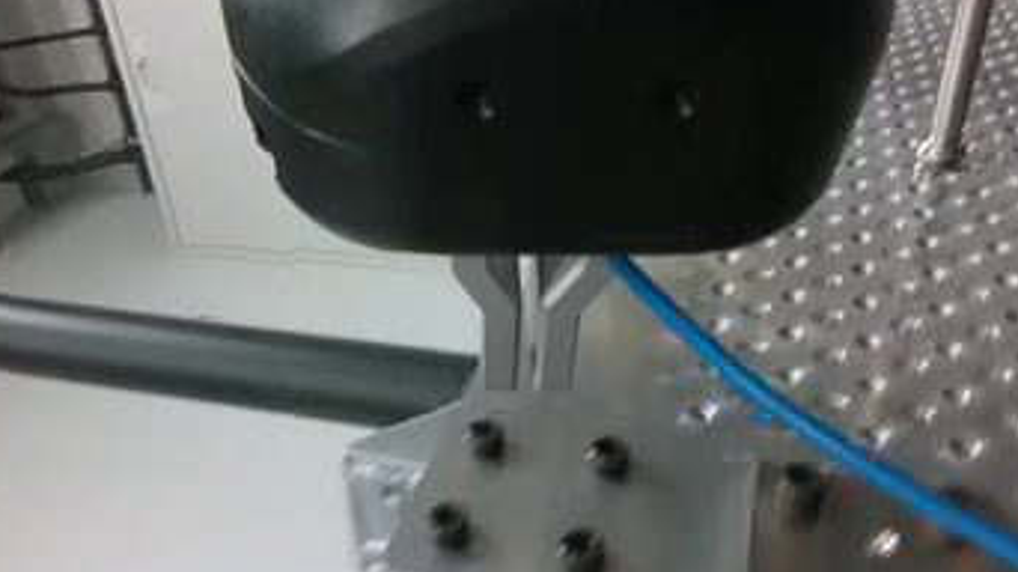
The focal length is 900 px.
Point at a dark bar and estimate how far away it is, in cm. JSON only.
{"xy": [337, 379], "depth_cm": 30.8}
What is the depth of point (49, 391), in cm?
143.0
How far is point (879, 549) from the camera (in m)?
0.185
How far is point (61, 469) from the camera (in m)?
1.275
